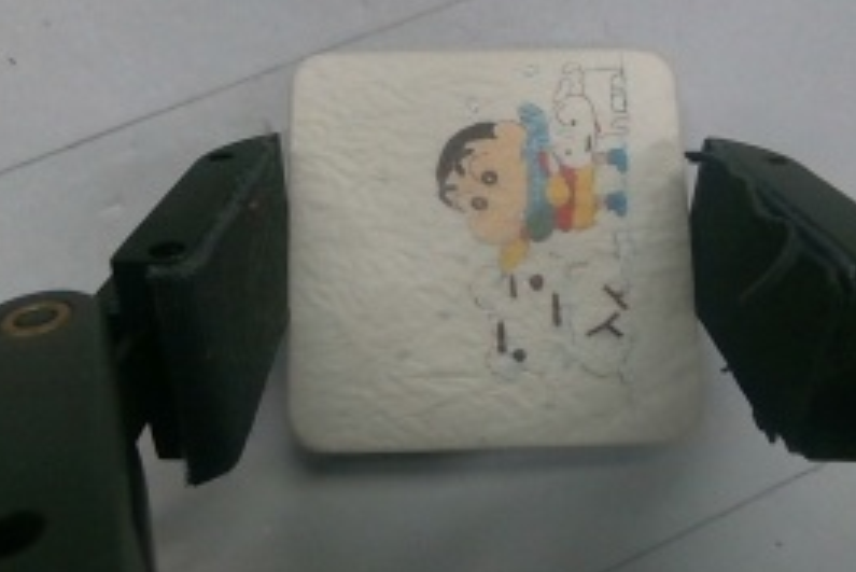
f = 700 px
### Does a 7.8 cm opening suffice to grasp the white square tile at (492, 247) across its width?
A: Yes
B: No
A

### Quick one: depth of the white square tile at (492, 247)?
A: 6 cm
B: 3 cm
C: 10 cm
C

